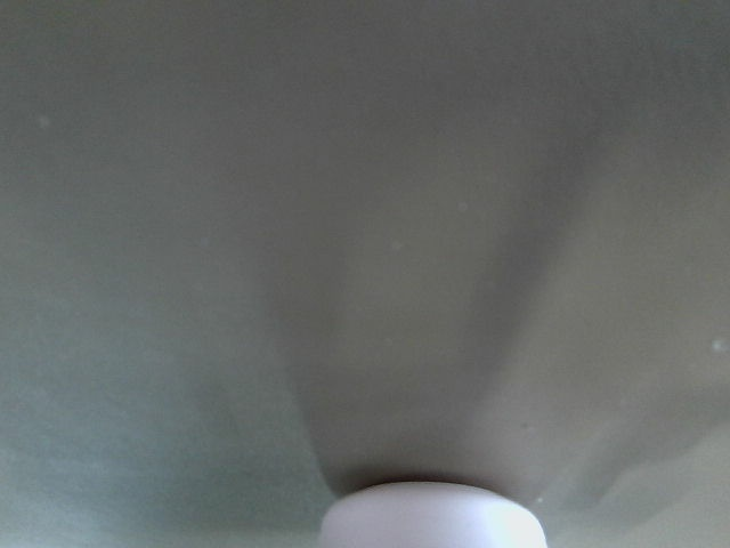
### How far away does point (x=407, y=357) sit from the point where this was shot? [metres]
0.096 m

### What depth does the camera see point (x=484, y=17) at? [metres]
0.053 m

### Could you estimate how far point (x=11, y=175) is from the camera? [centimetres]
7.1 cm

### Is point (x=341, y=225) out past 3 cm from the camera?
yep

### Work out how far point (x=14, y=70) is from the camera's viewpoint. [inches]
2.4 in

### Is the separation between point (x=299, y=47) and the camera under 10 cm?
yep

